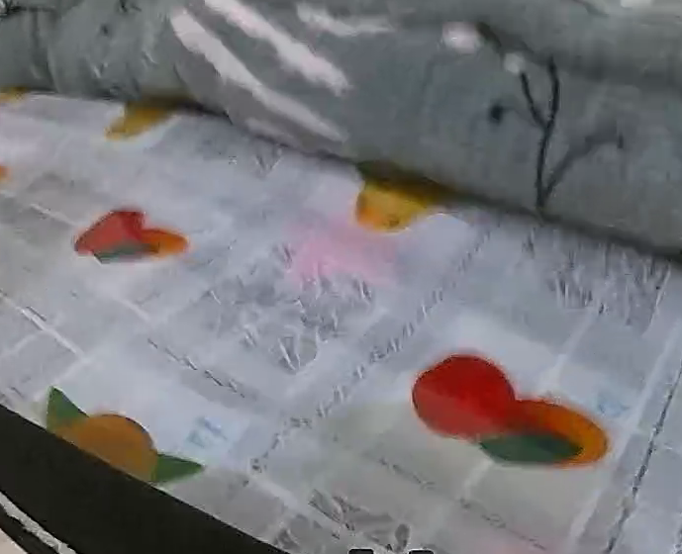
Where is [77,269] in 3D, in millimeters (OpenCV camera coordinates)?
(-152, -10, 332)

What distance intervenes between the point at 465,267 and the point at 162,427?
17.1cm

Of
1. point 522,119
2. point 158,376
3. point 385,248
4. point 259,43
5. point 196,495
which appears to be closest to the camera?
point 196,495

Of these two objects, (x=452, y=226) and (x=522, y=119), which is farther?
(x=452, y=226)

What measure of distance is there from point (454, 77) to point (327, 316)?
140 millimetres

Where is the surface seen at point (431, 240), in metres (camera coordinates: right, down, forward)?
(0.048, -0.020, 0.329)

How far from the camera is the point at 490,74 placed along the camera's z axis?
295mm

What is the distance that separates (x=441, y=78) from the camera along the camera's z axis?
1.007 ft

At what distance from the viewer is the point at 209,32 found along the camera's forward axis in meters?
0.39

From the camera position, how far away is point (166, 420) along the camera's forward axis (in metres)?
0.23

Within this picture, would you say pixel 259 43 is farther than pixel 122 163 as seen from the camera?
No

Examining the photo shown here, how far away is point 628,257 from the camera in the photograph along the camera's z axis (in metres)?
0.30

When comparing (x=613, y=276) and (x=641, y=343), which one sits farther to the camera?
(x=613, y=276)

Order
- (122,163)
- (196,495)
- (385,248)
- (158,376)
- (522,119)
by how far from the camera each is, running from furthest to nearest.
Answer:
(122,163), (385,248), (522,119), (158,376), (196,495)

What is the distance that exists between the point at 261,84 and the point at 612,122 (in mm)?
207

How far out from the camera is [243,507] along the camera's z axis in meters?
0.20

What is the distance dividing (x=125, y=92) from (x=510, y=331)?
397 millimetres

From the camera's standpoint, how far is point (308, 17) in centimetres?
36.7

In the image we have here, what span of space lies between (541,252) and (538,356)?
7.1cm

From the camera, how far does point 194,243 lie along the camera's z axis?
34.5 cm

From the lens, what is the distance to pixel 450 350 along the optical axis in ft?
0.88

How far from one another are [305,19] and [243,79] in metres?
0.05

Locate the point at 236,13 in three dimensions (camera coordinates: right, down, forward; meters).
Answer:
(-0.072, -0.182, 0.387)
